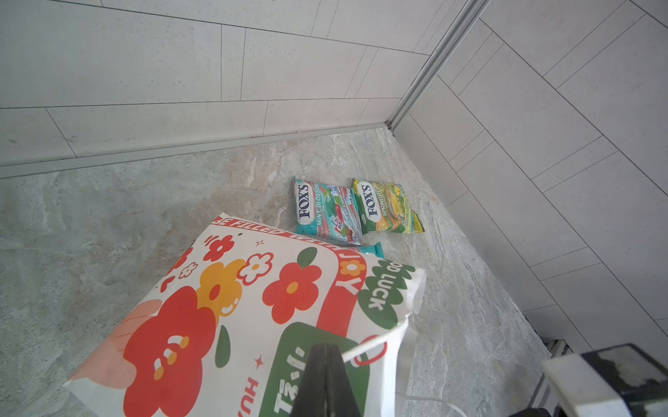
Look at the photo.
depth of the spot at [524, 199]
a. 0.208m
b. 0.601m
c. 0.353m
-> b.
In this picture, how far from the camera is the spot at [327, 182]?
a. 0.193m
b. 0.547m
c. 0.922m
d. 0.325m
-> b.
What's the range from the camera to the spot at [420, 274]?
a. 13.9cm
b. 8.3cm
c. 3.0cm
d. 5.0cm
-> a.
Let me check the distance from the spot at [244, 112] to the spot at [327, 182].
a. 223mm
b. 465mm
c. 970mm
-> a.
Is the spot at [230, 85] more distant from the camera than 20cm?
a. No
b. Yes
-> b.
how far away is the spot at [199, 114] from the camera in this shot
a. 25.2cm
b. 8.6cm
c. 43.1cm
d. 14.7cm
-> c.
